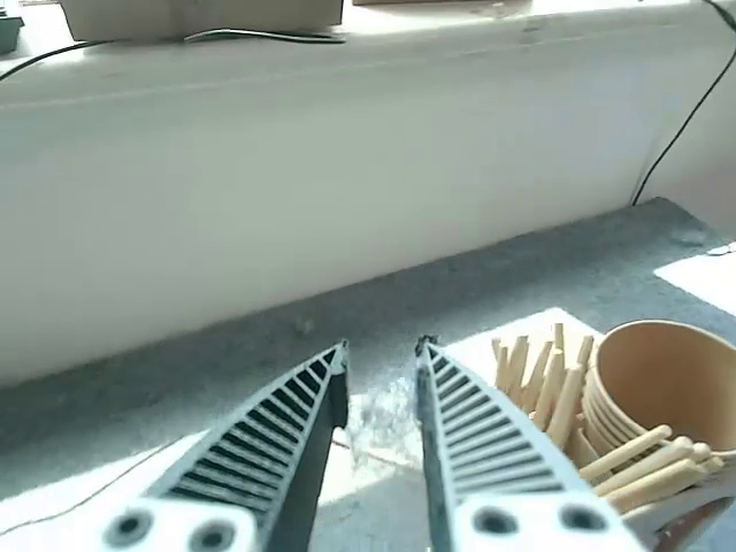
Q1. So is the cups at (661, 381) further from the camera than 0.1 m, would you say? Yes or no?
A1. yes

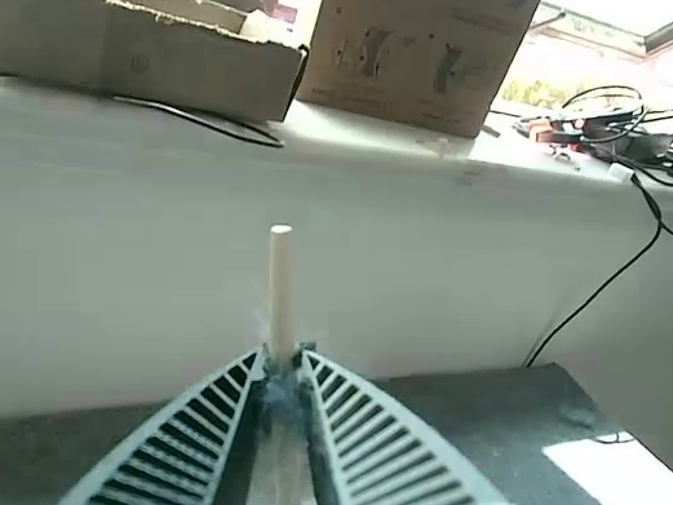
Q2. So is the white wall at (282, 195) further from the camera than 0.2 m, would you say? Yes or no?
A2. yes

